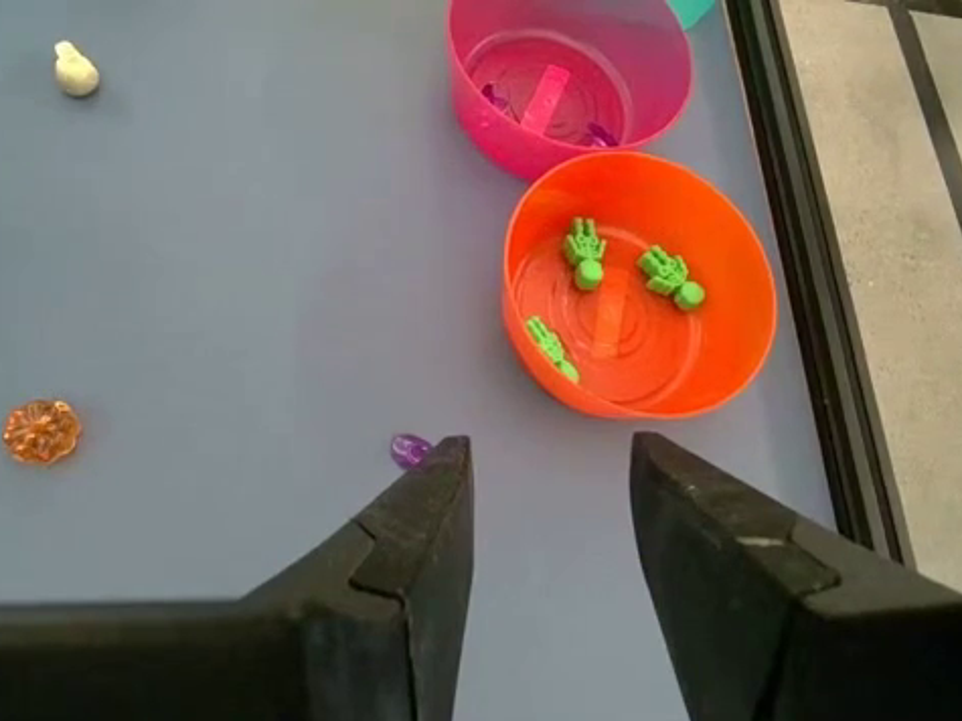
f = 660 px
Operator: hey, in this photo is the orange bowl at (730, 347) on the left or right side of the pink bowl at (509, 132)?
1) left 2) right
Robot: 2)
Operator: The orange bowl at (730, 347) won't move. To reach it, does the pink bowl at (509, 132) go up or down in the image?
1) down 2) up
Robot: 1)
